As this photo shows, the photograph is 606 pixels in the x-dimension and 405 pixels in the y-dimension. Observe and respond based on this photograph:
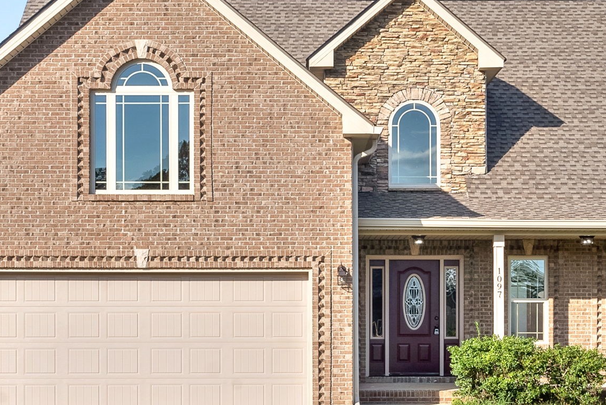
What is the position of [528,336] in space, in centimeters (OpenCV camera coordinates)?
(427, 254, 1776)

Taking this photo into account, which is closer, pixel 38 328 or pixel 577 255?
pixel 38 328

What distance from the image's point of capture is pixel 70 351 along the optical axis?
14.8m

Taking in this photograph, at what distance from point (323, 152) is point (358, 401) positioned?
4040 millimetres

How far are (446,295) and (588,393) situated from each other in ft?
10.9

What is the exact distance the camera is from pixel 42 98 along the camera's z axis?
14936 mm

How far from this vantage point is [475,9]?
21.5 m

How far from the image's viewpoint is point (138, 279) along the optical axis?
1501 centimetres

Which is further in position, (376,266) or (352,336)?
(376,266)

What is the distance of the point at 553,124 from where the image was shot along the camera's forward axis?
1900cm

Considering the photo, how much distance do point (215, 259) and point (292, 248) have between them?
1230 millimetres

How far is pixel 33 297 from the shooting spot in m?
14.9

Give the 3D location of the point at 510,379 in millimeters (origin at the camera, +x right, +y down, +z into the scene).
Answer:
(3404, 2912, 15339)

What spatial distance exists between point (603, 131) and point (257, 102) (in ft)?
25.2

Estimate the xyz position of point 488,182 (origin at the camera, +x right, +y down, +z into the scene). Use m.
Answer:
(3.49, -0.36, 17.73)

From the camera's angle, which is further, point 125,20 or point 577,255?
point 577,255

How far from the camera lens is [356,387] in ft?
49.2

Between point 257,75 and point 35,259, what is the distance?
457 cm

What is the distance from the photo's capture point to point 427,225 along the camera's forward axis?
53.2 feet

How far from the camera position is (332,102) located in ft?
49.1

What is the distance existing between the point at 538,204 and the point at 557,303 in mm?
2068
